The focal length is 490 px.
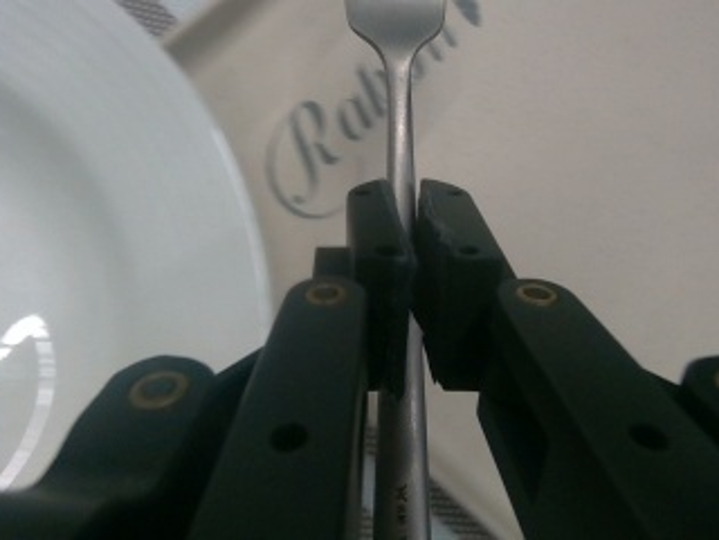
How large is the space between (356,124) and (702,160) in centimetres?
12.8

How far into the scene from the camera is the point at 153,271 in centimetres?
11.5

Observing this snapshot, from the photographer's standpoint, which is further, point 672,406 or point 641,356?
point 641,356

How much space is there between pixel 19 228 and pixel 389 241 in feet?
0.34

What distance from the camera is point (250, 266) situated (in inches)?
4.42

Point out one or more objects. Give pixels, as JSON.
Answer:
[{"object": "metal fork", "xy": [407, 124]}]

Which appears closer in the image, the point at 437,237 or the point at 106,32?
the point at 437,237

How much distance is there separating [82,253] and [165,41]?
6.4 centimetres

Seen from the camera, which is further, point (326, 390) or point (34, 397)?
point (34, 397)

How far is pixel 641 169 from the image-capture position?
0.17 m

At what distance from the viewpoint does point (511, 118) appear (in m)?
0.17

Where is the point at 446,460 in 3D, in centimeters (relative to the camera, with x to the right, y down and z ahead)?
(2.5, 5.6, 14.2)

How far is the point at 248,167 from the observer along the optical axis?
14.8 cm

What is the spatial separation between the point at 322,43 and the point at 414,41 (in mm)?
50

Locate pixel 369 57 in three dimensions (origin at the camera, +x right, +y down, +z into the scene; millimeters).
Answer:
(3, -70, 160)

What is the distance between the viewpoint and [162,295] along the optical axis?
11.4 cm

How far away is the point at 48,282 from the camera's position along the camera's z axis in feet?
0.43

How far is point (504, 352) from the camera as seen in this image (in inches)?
2.91
